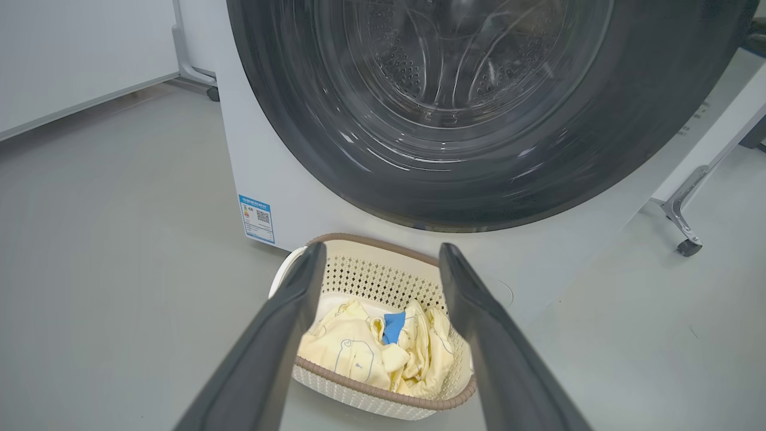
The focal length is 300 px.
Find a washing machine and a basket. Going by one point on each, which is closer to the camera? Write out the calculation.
Washing machine: pixel (464, 123), depth ≈ 38.6 cm
Basket: pixel (381, 274), depth ≈ 54.2 cm
Comparison: 38.6 < 54.2
Closer: washing machine
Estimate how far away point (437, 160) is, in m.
0.41
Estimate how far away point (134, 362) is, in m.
0.44
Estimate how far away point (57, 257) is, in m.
0.55
